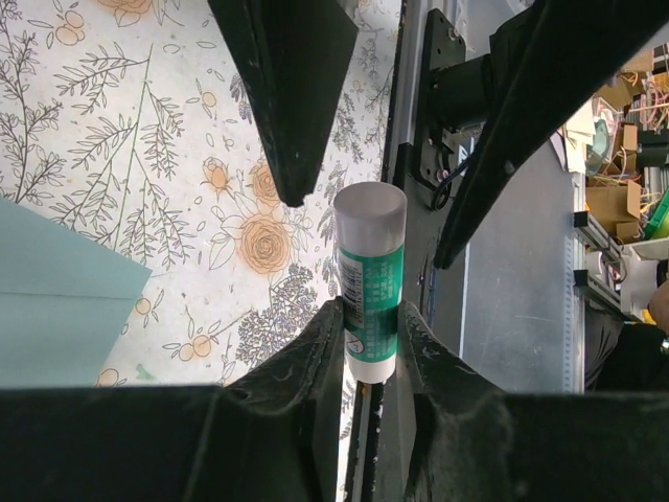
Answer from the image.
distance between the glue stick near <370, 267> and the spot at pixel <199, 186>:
19 cm.
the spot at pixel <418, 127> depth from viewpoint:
44 cm.
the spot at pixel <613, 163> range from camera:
310 cm.
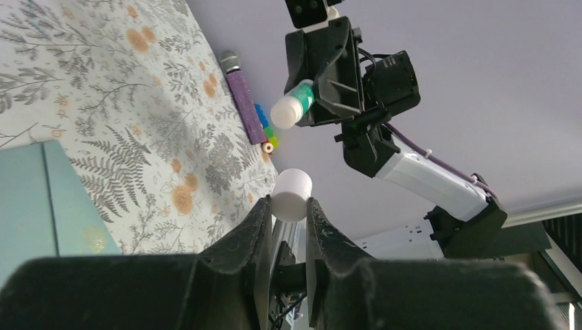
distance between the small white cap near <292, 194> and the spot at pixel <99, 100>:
35 cm.
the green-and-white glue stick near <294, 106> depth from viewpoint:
19 cm.
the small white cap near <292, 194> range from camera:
14 cm.
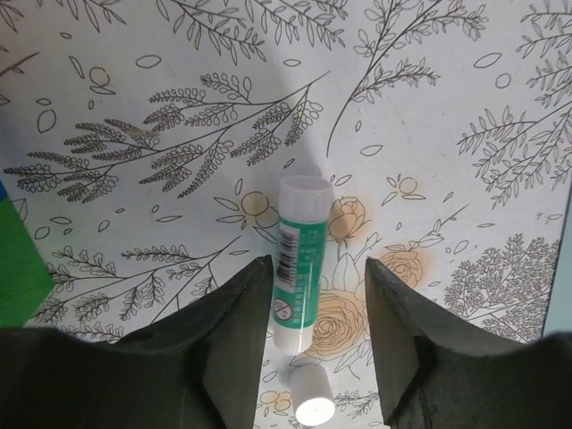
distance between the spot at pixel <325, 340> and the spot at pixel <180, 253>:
8 cm.
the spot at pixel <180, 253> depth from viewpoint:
16 cm.
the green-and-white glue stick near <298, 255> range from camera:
14 cm.
